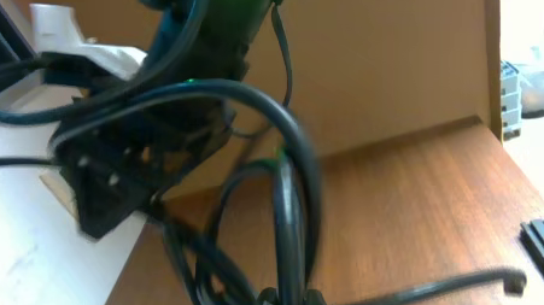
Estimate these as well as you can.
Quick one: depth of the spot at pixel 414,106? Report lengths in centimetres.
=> 83.5cm
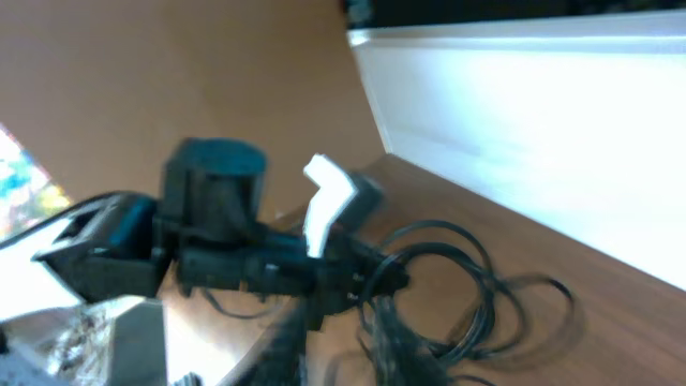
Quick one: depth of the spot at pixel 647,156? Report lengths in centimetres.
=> 47.0cm
